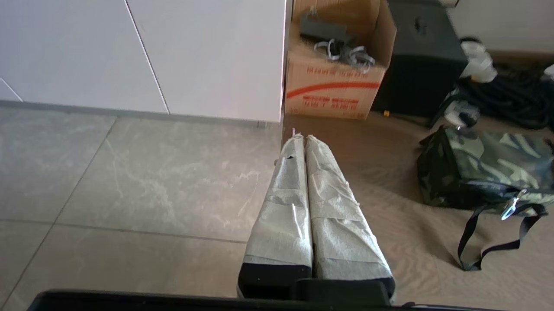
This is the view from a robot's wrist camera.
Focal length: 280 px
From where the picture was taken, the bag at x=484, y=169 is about 0.711 m away.
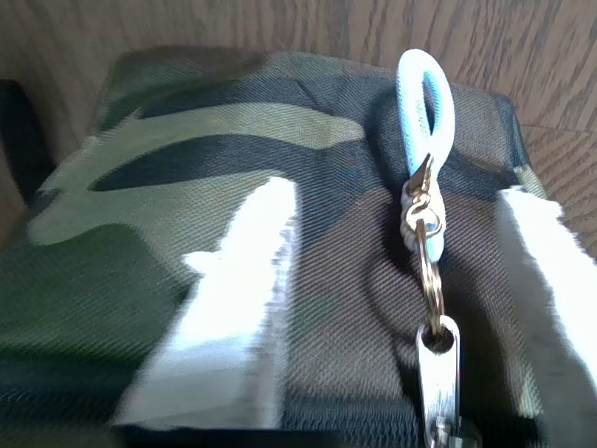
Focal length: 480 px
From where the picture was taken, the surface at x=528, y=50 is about 0.203 m away.
